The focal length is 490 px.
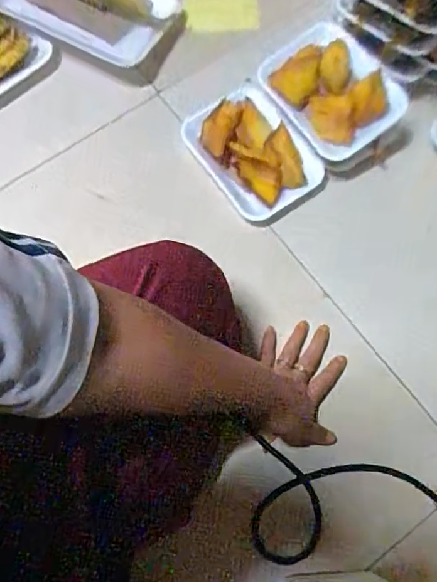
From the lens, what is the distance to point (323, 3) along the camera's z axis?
70.2cm

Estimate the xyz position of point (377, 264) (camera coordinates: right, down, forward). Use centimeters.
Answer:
(20.2, -3.0, 64.4)

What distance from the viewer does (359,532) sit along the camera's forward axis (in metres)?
0.476

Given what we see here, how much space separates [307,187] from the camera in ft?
1.949

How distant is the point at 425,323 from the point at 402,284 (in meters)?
0.060

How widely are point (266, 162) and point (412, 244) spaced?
212 millimetres

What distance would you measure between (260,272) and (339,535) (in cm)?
31.1

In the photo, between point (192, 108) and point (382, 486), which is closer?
point (382, 486)

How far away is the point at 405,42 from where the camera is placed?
0.618 m

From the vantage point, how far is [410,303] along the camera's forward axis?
648 millimetres

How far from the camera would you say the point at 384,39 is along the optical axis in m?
0.626

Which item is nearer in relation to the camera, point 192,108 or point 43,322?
point 43,322

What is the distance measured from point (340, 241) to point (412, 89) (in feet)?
0.706

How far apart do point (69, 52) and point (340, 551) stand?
672 millimetres

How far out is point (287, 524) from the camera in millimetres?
473

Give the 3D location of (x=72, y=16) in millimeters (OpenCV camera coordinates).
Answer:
(-186, -342, 671)

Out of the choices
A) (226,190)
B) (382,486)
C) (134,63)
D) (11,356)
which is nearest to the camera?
(11,356)

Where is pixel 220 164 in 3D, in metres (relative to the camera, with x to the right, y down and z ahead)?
(0.002, -0.145, 0.601)

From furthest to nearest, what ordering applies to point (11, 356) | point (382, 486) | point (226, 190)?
point (226, 190) → point (382, 486) → point (11, 356)

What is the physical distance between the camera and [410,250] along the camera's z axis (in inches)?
24.98

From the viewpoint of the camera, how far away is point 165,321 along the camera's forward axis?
343 mm

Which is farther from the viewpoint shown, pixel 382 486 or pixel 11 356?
pixel 382 486

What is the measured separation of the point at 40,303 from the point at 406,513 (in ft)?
1.425
